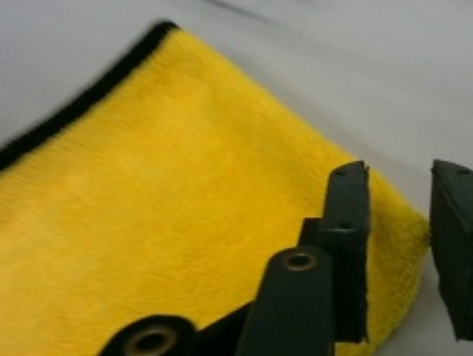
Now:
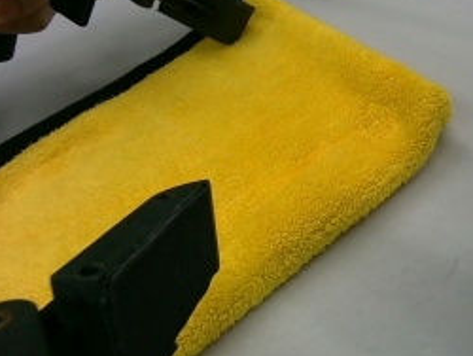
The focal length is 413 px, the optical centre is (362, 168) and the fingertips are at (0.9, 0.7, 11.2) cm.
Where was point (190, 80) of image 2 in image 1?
[92, 163]
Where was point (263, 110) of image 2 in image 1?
[188, 227]
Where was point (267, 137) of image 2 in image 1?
[193, 273]
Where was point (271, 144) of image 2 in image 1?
[198, 287]
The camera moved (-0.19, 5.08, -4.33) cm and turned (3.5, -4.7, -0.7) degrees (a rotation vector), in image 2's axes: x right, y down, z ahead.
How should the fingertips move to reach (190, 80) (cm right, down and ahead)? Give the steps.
Same point in image 1: (92, 163)
Lens distortion: small
With the camera's turn undone = (92, 163) rotated by (-3.5, 4.7, 0.7) degrees = (138, 185)
Disparity in y = 185 − 80 = 105 px
Pixels from centre = 185 − 168 = 17 px
Depth = (focal length × move down − pixels from centre × move ahead) / disparity = (413 × 5.08 − 17 × (-4.33)) / 105 = (2098.04 − (-73.61)) / 105 = 2171.65 / 105 = 20.7 cm
Right of the camera = (x − centre x) × depth / focal length = (190 − 362) × 20.7 / 413 = -8.6 cm
Down from the camera = (y − centre y) × depth / focal length = (80 − 168) × 20.7 / 413 = -4.4 cm
Offset = (right, down, depth) − fingertips = (-8.6, -4.4, 20.7) − (0.9, 0.7, 11.2) = (-9.5, -5.1, 9.5) cm
Is that point where the fingertips would close? no
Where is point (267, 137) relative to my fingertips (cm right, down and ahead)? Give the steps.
Same point in image 1: (193, 273)
Lens distortion: small
With the camera's turn undone = (193, 273) rotated by (-3.5, 4.7, 0.7) degrees = (227, 295)
Disparity in y = 295 − 137 = 158 px
Pixels from centre = 295 − 168 = 127 px
Depth = (focal length × move down − pixels from centre × move ahead) / disparity = (413 × 5.08 − 127 × (-4.33)) / 158 = (2098.04 − (-549.91)) / 158 = 2647.95 / 158 = 16.8 cm
Right of the camera = (x − centre x) × depth / focal length = (267 − 362) × 16.8 / 413 = -3.9 cm
Down from the camera = (y − centre y) × depth / focal length = (137 − 168) × 16.8 / 413 = -1.3 cm
Offset = (right, down, depth) − fingertips = (-3.9, -1.3, 16.8) − (0.9, 0.7, 11.2) = (-4.8, -2.0, 5.6) cm
Is that point where the fingertips would close? no
